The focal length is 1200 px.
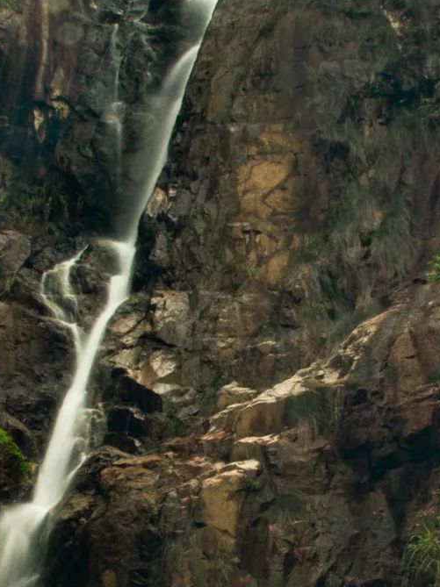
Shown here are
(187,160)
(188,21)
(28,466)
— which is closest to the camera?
(28,466)

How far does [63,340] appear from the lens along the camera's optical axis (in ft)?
75.4

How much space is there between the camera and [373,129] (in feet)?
76.9

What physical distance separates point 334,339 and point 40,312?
20.8 feet

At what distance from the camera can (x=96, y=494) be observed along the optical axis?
18.6 m

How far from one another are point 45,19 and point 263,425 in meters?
14.4

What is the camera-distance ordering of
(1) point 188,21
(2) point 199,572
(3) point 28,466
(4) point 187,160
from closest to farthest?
(2) point 199,572, (3) point 28,466, (4) point 187,160, (1) point 188,21

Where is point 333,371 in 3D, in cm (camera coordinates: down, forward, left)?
(125, 1905, -180)

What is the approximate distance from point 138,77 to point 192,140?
4.47 metres

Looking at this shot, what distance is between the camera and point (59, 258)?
25152 mm

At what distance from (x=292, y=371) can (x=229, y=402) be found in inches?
52.5

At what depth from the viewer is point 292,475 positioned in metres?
18.0

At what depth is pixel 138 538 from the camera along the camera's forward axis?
700 inches

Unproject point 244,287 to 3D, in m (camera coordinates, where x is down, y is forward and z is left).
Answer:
(-0.10, 21.96, -0.45)

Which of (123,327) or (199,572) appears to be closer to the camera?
(199,572)

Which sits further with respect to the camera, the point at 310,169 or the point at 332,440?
the point at 310,169

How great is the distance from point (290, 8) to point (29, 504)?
12029 mm

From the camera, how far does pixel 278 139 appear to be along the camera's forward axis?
78.0ft

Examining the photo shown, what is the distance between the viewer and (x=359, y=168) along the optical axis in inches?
900

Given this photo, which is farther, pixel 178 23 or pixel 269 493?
pixel 178 23

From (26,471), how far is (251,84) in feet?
31.0

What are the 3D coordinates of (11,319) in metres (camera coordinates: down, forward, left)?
(0.52, 23.45, 4.07)

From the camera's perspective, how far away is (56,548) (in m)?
18.3
